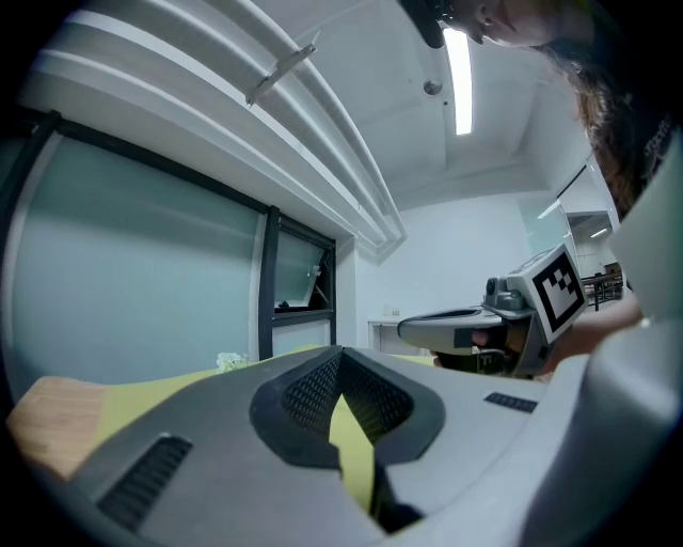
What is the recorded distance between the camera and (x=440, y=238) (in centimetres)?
224.2

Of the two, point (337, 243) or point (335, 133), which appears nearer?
point (335, 133)

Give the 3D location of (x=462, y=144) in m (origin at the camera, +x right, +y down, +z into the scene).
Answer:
(1.935, -2.035, 1.809)

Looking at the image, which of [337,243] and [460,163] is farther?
[460,163]

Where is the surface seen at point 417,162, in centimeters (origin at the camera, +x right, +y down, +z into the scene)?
(131.2, -187.7, 231.6)

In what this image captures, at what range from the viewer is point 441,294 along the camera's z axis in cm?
213.0

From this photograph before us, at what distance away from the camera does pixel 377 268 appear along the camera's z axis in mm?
2520

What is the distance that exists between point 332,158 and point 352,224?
104.1 centimetres

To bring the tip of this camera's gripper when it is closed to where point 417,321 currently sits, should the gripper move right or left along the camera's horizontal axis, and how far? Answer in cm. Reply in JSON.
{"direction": "right", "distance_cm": 7.1}

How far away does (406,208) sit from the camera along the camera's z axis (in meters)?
2.586

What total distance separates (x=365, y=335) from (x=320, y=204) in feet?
5.008

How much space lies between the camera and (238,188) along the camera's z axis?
90.4 cm

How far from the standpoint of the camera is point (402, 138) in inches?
73.87

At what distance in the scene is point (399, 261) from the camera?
2.503 m

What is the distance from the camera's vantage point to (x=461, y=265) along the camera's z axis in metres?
2.034

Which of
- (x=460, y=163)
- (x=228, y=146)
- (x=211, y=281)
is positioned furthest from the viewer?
(x=460, y=163)

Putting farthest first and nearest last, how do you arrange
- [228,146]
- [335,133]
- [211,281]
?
[335,133] → [211,281] → [228,146]

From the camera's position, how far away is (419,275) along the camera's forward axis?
2320mm

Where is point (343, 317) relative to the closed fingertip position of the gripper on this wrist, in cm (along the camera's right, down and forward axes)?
(0.9, 45.1, 161.4)

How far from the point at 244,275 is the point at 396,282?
6.965 ft

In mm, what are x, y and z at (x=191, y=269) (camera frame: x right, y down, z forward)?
(-856, -12, 725)

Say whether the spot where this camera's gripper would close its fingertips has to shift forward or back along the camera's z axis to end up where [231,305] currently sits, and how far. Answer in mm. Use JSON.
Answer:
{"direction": "forward", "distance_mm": 817}

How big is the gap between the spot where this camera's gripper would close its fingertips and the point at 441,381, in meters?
0.063

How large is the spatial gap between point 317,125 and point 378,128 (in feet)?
5.269

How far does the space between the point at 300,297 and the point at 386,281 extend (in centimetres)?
146.1

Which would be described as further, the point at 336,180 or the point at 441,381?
the point at 336,180

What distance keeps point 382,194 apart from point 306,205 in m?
0.724
